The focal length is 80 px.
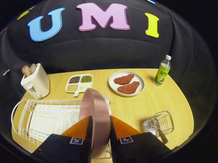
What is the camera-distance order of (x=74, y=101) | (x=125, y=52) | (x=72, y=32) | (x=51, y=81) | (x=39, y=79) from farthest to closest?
(x=125, y=52) → (x=51, y=81) → (x=72, y=32) → (x=39, y=79) → (x=74, y=101)

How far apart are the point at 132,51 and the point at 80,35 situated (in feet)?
1.256

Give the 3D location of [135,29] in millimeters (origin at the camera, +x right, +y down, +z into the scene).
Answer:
(198, -416, 430)

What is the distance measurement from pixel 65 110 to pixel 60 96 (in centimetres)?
10.5

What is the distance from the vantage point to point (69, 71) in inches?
21.59

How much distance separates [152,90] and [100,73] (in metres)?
0.342

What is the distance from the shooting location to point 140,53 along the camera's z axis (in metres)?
0.574

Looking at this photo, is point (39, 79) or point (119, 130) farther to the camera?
point (39, 79)

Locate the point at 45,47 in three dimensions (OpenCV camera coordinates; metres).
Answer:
(-0.422, -0.278, 0.370)

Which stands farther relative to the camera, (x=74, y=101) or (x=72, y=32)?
(x=72, y=32)

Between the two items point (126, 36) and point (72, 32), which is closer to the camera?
point (72, 32)

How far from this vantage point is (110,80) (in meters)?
0.439

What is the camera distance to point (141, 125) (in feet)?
0.832

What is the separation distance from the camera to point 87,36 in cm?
40.7

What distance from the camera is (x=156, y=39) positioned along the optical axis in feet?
1.660

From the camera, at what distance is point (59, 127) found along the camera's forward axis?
22.1 cm

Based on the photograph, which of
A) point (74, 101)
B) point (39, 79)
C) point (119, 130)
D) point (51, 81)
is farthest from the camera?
point (51, 81)

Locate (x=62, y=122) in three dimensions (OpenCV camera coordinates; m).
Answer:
(-0.181, 0.189, 0.243)

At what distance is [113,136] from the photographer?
0.076 metres

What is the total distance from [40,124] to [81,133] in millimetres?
334

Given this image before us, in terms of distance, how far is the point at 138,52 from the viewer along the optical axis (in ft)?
1.848

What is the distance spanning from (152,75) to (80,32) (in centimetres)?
57.0

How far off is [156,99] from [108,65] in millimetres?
417
